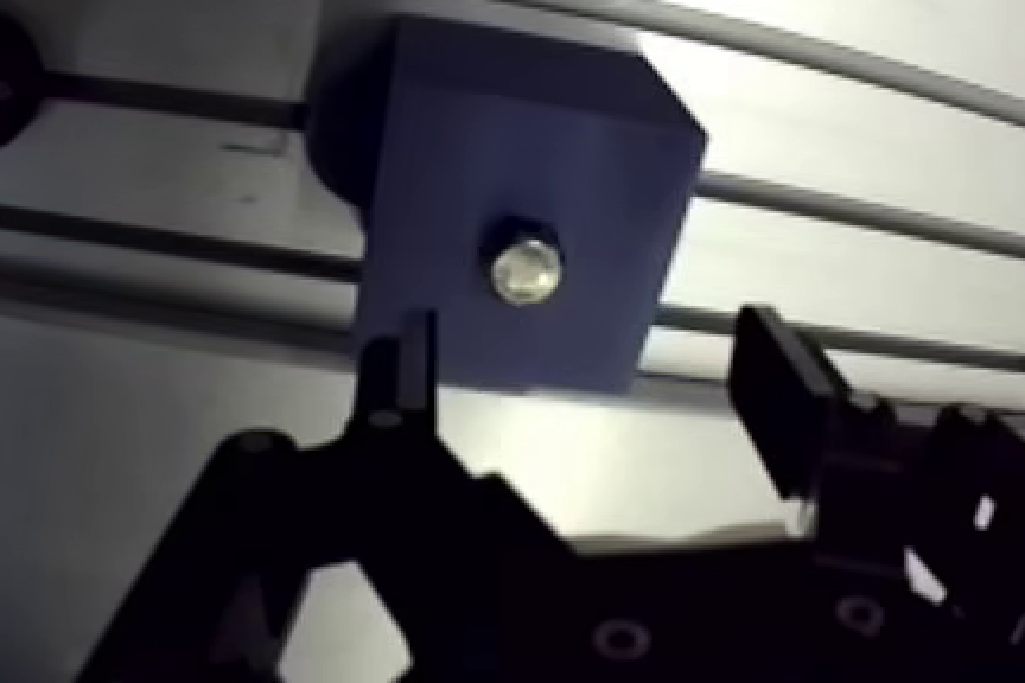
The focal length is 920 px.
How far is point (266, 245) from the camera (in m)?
0.294
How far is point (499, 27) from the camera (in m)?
0.260
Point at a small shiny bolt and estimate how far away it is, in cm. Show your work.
Position in the image: (525, 266)
Opposite edges: (489, 271), (561, 271)
Apparent span = 561 - 489 = 72 px
Real span ~ 1.7 cm
Distance = focal length * real span / apparent span = 920 * 1.7 / 72 = 21.7 cm
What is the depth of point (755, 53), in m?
0.268
